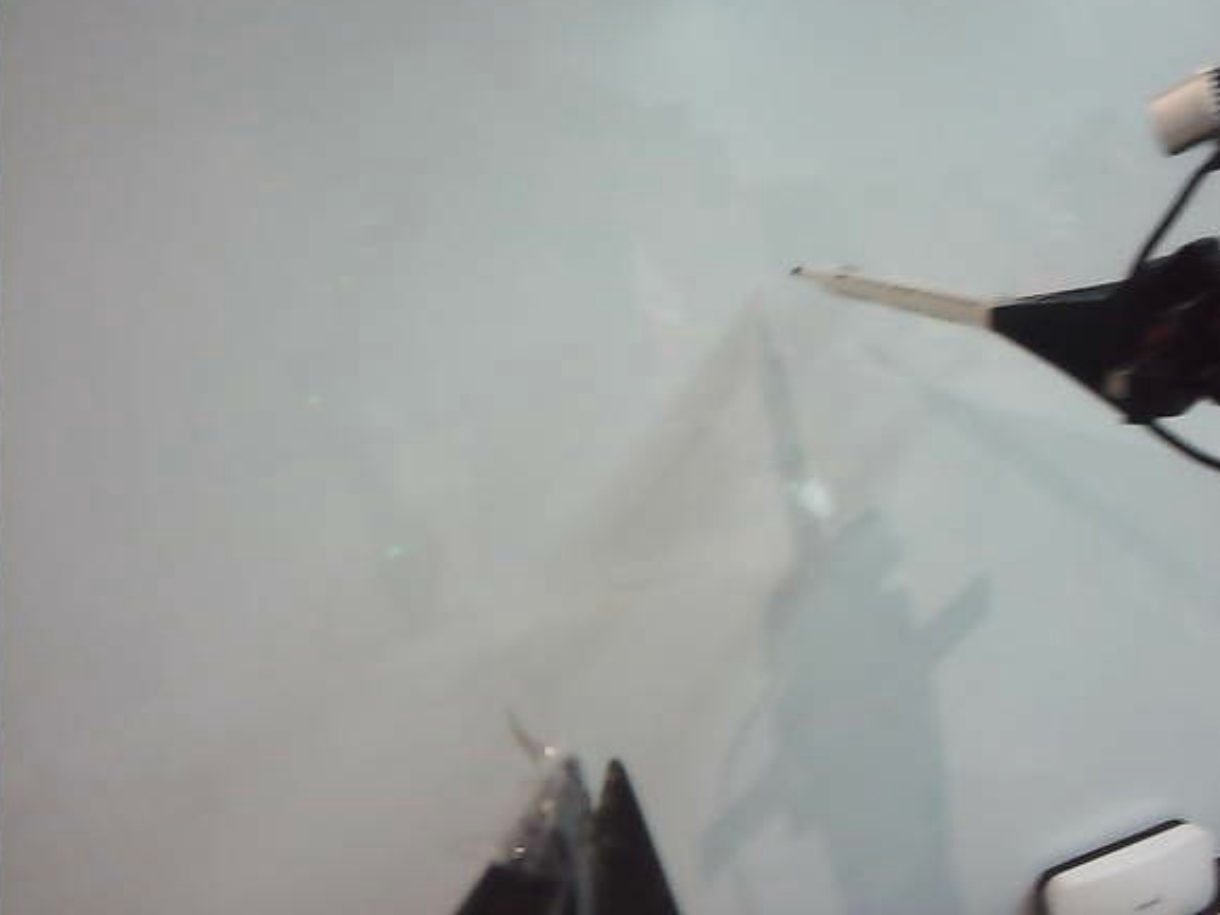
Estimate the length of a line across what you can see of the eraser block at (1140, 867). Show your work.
Physical span ≈ 12.4 cm
Edge pixels: (1050, 867), (1218, 867)
Apparent span = 1218 - 1050 = 168 px
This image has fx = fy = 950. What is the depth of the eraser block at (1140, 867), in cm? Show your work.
Depth = focal length × physical span / apparent span = 950 × 12.4 / 168 = 70.1 cm
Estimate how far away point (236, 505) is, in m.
0.486
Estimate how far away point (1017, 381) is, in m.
0.593
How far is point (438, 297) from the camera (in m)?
0.495
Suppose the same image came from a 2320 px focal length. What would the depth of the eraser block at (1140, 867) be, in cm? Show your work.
Depth = focal length × physical span / apparent span = 2320 × 12.4 / 168 = 171.2 cm
